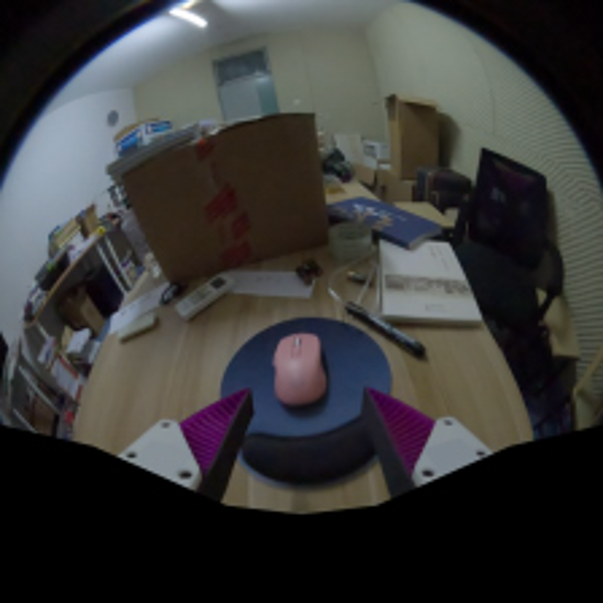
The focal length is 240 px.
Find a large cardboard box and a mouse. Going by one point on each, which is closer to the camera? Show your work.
Large cardboard box: at (249, 192), depth ≈ 42.7 cm
Mouse: at (300, 380), depth ≈ 25.9 cm
Comparison: 25.9 < 42.7
Closer to the camera: mouse
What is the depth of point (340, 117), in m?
2.731
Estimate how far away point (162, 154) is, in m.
0.331
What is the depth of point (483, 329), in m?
0.296
